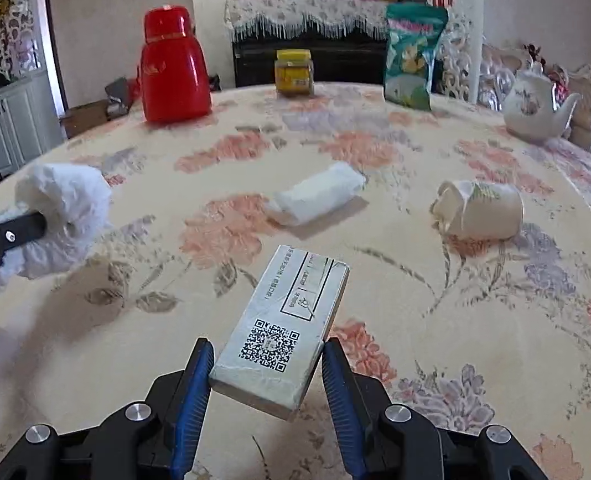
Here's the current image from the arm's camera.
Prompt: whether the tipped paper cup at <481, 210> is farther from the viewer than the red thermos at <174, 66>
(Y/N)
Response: N

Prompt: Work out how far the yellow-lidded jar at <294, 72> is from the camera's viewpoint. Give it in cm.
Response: 69 cm

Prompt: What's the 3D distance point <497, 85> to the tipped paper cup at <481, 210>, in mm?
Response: 3001 mm

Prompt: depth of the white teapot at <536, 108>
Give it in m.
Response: 0.51 m

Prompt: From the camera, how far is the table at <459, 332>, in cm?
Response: 19 cm

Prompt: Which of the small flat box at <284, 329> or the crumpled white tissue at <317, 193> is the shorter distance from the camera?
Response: the small flat box

